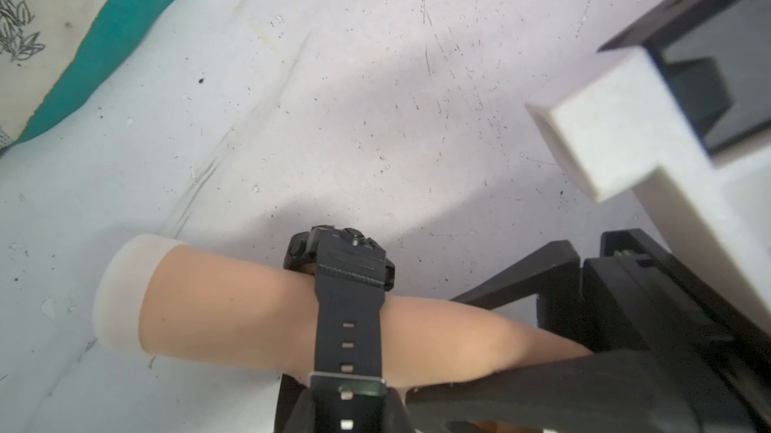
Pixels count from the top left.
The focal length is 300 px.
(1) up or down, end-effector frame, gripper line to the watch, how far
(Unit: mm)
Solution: up by 26 mm
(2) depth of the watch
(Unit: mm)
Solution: 117 mm
